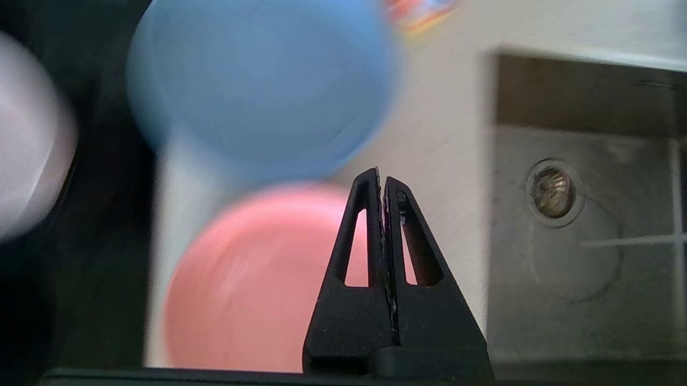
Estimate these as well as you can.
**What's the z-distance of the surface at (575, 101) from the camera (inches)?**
around 18.6in

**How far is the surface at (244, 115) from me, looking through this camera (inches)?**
around 12.1in

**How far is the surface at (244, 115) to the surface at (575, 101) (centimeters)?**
around 44.0cm

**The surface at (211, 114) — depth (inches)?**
around 11.8in

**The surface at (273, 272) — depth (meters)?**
around 0.304m

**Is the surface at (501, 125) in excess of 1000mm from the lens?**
no

